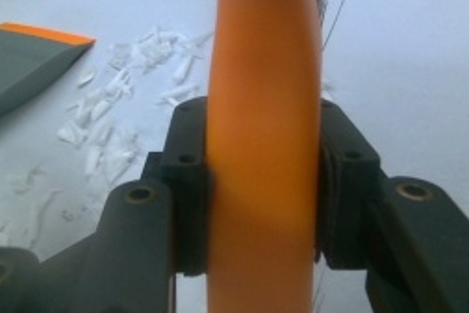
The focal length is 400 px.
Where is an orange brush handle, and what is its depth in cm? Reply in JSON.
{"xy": [264, 82], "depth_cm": 8.1}
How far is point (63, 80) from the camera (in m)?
0.373
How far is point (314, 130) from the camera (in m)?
0.084
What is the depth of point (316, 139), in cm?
8.4
